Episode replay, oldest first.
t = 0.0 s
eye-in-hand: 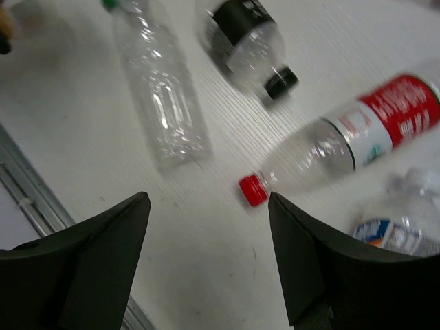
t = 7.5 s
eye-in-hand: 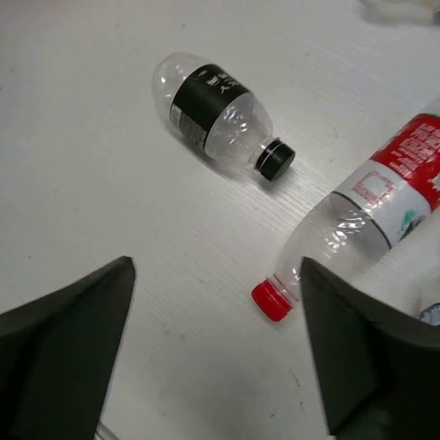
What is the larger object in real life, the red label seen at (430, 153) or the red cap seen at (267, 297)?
the red label
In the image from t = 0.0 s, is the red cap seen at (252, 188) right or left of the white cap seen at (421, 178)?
left
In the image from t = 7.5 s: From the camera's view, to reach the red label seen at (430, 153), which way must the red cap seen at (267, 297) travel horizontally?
right
